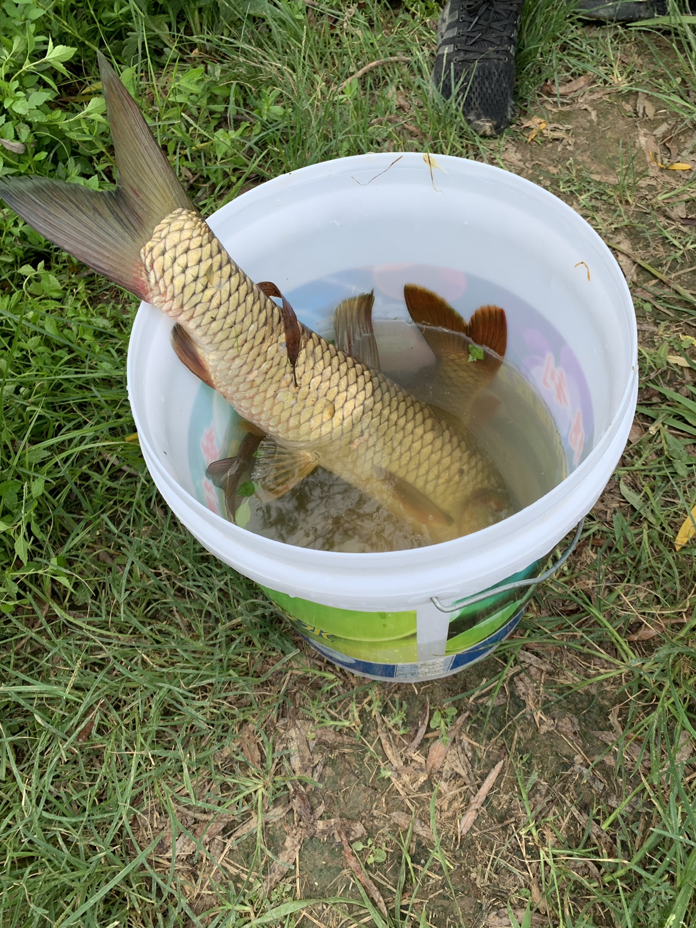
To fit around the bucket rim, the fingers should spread 0.256 m.
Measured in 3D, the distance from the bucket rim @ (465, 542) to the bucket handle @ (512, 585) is 0.061 m.
